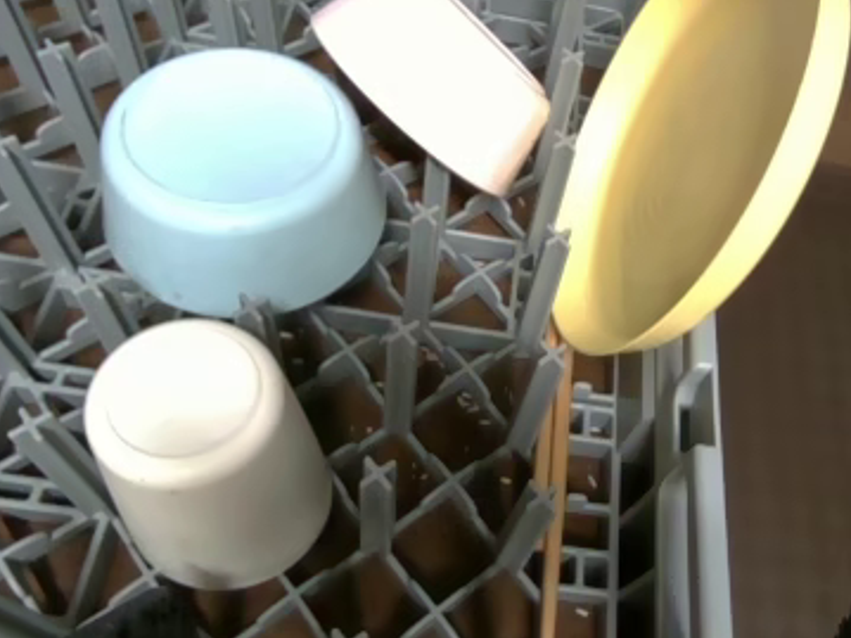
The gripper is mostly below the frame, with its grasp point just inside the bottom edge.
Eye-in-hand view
The in-plane displacement between the gripper axis and the white bowl seen at (413, 48) amounts to 0.043 m left and 0.048 m up.
The distance from the fingertips to the yellow plate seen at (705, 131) is 0.275 m.
The camera sees the white bowl seen at (413, 48) at a depth of 0.314 m.
